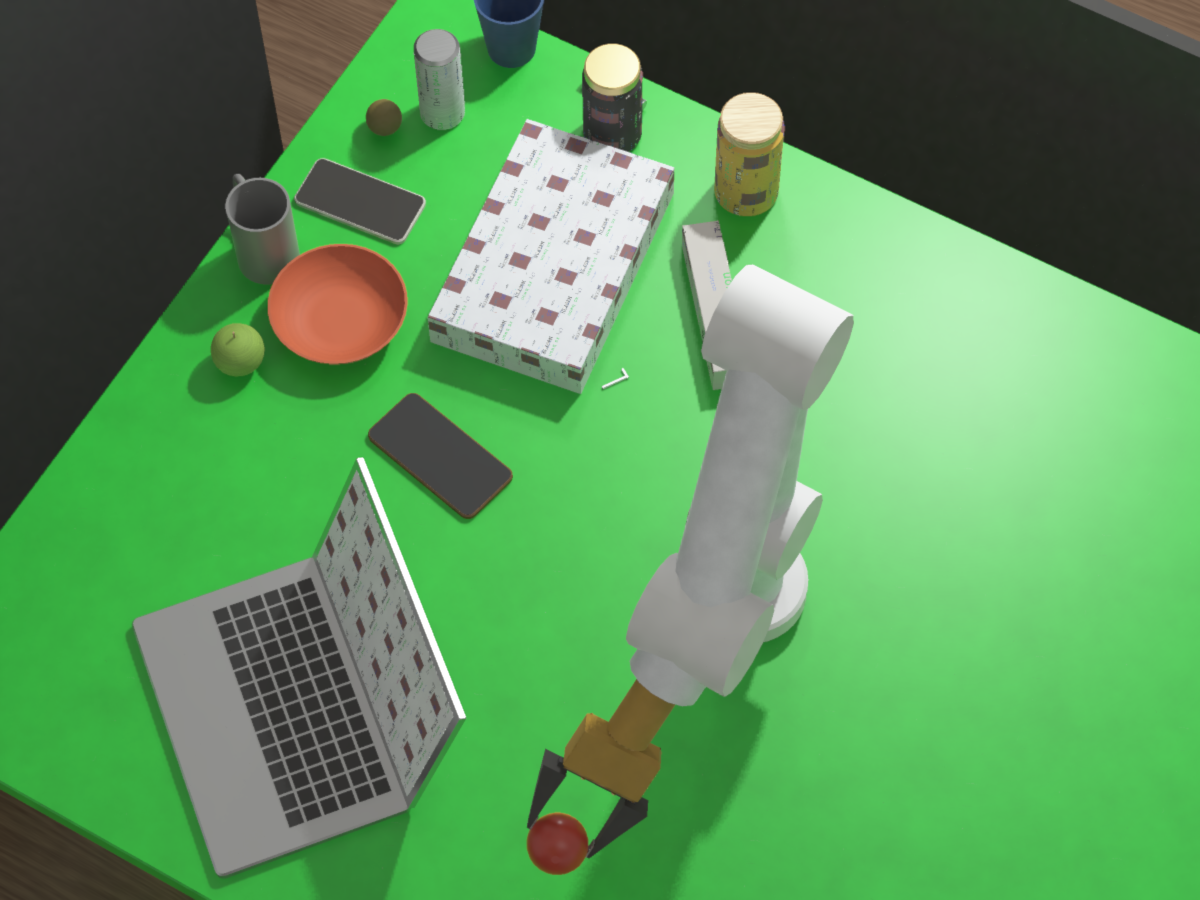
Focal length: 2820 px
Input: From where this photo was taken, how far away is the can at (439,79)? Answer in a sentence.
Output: The range from the camera to the can at (439,79) is 3.23 metres.
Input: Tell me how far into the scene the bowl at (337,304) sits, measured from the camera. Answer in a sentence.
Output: The estimated depth of the bowl at (337,304) from the camera is 3.21 metres.
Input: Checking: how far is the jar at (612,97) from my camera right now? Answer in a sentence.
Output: The image puts the jar at (612,97) at a depth of 3.20 metres.
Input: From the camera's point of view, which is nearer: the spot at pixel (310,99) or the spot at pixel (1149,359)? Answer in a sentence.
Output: From the camera's viewpoint, the closer of the spot at pixel (310,99) and the spot at pixel (1149,359) is the spot at pixel (1149,359).
